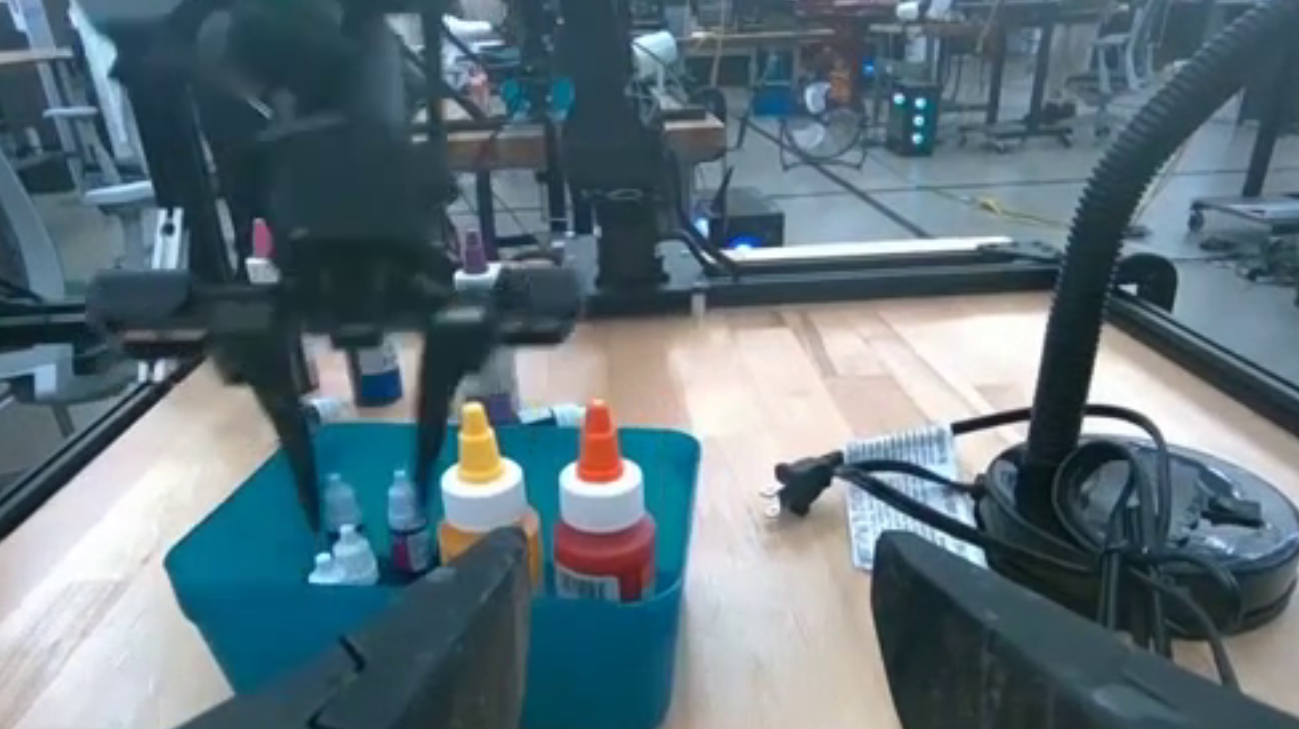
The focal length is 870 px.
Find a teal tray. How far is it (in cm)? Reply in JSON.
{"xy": [264, 618], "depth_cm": 28.1}
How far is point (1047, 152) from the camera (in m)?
4.070
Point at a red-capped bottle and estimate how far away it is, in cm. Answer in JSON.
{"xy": [602, 533], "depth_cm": 27.2}
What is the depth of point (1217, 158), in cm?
438.1
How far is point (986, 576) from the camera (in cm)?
9.1
